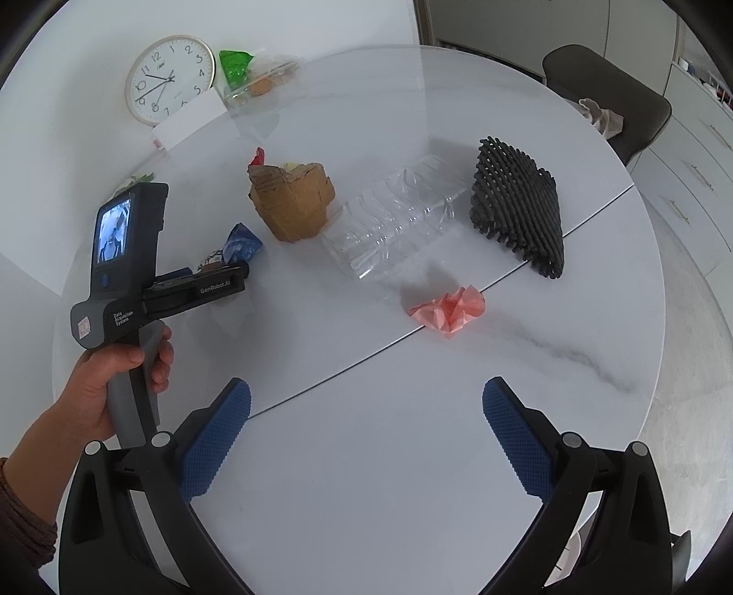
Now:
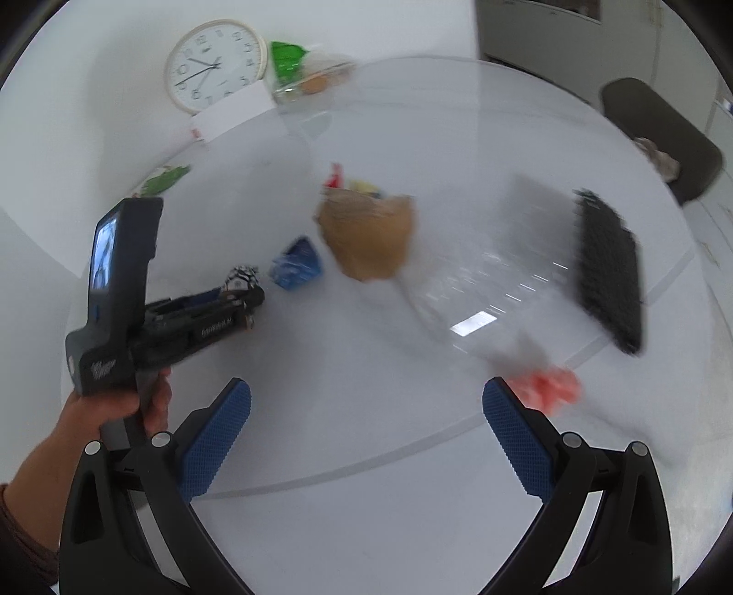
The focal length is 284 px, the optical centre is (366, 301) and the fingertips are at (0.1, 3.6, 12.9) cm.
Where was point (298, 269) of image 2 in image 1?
[242, 245]
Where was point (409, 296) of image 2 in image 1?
[329, 248]
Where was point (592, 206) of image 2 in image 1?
[495, 151]
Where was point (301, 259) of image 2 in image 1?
[245, 235]
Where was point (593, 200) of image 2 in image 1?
[497, 146]
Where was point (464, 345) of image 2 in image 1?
[377, 280]
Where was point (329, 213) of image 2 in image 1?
[253, 187]
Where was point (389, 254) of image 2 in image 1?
[308, 215]
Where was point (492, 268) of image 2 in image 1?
[397, 214]
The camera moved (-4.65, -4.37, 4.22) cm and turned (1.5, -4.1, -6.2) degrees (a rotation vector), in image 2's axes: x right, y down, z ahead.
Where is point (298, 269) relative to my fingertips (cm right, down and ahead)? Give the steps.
In image 1: (242, 245)
Lens distortion: too large to triangulate
Depth by eye ~ 23.5 cm
Right of the camera ~ -5.8 cm
Down from the camera ~ -2.7 cm
From the fingertips = (right, down, depth) - fingertips = (-5.8, -2.7, 23.5) - (0.1, 3.6, 12.9) = (-5.9, -6.3, 10.6) cm
Would closing now pinch that exact spot? no
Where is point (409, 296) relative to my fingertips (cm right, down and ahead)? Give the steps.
In image 1: (329, 248)
Lens distortion: small
Corrected for the turn = (329, 248) rotated by (-1.5, 4.1, 6.2) degrees = (355, 253)
Disparity in x = 355 - 409 = -54 px
Pixels from centre = 355 - 366 = -11 px
Depth = (focal length * move right - pixels from centre * move ahead) / disparity = (284 * (-4.65) - (-11) * 4.22) / (-54) = (-1320.6 - (-46.42)) / (-54) = -1274.18 / (-54) = 23.6 cm
Right of the camera = (x - centre x) * depth / focal length = (409 - 366) * 23.6 / 284 = 3.6 cm
Down from the camera = (y - centre y) * depth / focal length = (296 - 301) * 23.6 / 284 = -0.4 cm
From the fingertips = (right, down, depth) - fingertips = (3.6, -0.4, 23.6) - (0.1, 3.6, 12.9) = (3.5, -4.0, 10.7) cm
Would closing now pinch that exact spot? no
